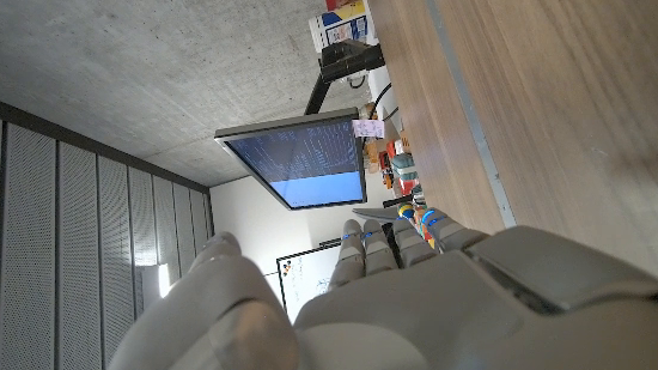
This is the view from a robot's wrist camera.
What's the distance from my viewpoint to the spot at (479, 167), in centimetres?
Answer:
24.9cm
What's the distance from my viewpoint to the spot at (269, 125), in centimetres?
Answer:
65.9cm
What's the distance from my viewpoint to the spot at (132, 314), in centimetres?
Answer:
148.4cm
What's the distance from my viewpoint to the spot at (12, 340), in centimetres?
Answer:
100.0cm
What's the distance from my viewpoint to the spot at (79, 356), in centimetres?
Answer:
119.3cm
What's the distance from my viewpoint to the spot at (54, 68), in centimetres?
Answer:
110.6cm
